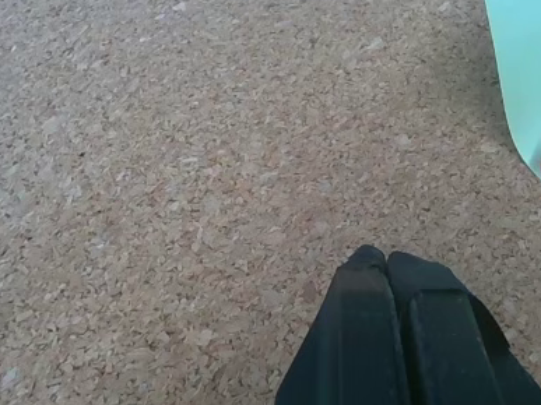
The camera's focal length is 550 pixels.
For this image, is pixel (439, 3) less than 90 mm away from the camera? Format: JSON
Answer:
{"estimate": false}
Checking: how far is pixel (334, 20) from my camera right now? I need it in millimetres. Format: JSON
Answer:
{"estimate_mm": 155}
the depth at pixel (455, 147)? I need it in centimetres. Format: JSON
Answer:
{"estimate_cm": 12.1}
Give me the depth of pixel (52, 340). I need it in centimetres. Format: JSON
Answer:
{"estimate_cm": 10.8}
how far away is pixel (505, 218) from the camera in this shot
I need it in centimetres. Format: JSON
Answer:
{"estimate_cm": 10.8}
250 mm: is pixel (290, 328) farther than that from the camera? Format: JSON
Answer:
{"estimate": false}
